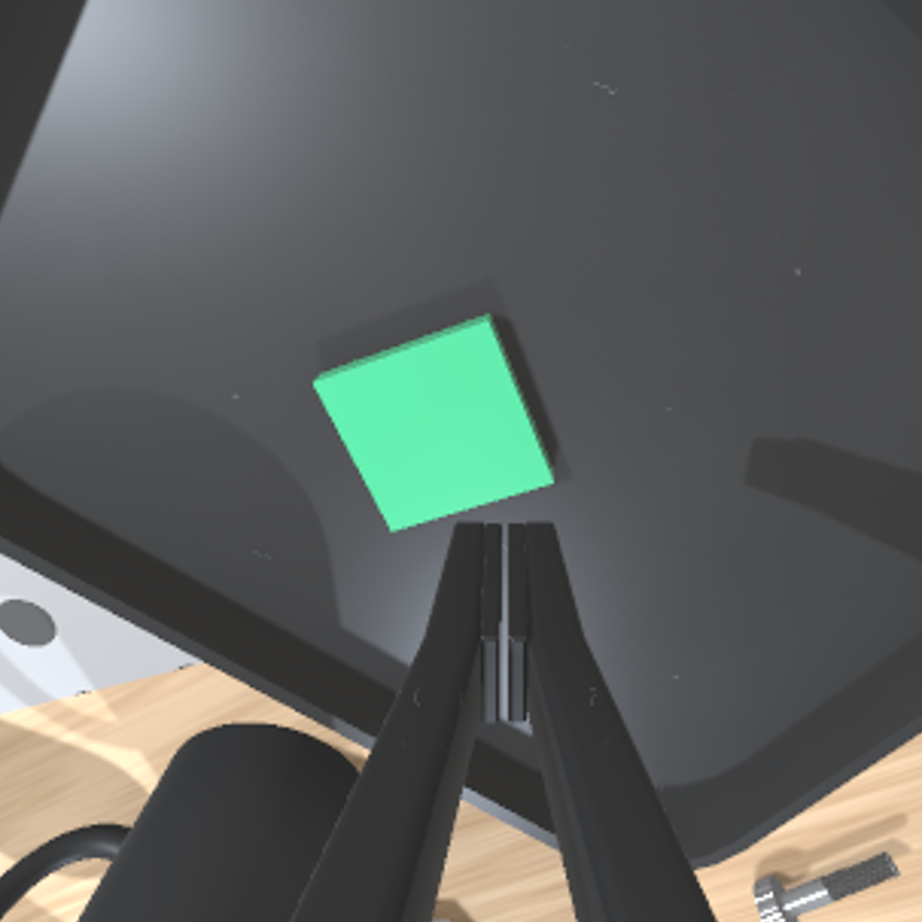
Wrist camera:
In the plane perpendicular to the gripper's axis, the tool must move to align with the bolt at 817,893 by 117 mm right and 207 mm down.
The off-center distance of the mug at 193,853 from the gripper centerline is 94 mm left.
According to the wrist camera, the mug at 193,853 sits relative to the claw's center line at 141 mm down.
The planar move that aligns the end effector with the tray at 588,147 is 20 mm right and 56 mm up.
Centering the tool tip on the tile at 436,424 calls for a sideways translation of 18 mm left.
